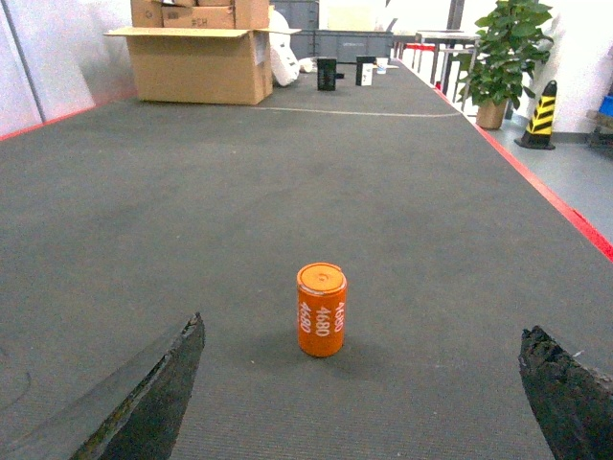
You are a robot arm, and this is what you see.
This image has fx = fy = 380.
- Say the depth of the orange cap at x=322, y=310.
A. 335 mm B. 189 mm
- A
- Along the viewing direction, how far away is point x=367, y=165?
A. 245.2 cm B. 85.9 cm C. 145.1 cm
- B
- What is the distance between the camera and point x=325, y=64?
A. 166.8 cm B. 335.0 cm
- A
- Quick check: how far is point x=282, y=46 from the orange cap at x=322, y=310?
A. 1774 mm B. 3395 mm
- A
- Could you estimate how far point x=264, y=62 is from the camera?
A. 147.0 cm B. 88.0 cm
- A
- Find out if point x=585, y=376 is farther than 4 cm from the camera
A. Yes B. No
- A
